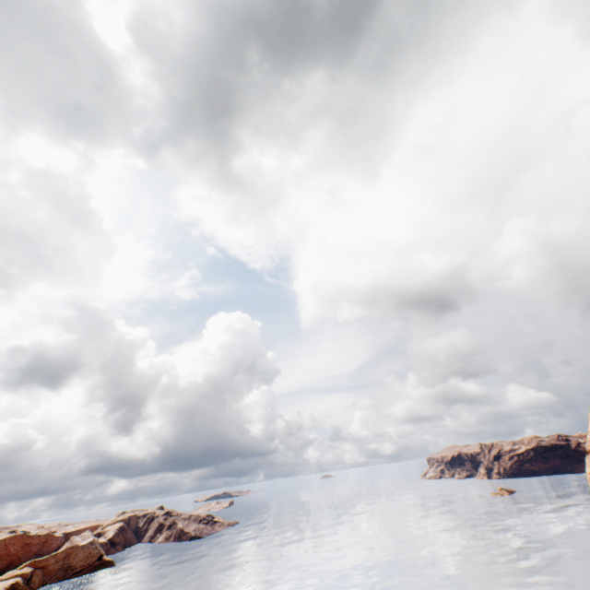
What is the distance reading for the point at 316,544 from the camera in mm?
77750

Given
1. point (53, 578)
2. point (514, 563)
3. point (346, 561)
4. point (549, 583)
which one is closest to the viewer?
point (549, 583)

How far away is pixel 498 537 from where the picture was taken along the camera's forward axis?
62.6 m

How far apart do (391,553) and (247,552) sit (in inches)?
1578

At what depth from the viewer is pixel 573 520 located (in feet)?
218

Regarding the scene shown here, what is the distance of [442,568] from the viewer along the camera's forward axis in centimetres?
5184

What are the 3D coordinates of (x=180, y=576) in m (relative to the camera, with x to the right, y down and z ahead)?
(-26.58, 65.22, 68.31)

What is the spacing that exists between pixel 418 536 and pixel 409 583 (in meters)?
28.0

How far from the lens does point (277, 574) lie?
6053cm

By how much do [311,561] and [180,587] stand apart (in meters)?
27.8

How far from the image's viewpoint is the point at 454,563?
53000mm

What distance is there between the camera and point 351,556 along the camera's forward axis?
64.7m

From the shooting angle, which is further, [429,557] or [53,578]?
[53,578]

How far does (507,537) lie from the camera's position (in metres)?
61.8

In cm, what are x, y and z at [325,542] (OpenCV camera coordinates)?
(818, 6555, 7812)

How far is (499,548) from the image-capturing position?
5709 cm

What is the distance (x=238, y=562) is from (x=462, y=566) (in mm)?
51095

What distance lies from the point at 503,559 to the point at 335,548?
37209 millimetres

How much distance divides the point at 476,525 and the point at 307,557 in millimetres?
42264

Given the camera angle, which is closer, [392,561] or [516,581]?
[516,581]

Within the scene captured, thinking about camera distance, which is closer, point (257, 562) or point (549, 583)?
point (549, 583)

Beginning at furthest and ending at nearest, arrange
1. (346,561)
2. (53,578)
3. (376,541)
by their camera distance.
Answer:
(53,578)
(376,541)
(346,561)

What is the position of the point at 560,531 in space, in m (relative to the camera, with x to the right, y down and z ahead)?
(54.80, 48.72, 60.78)
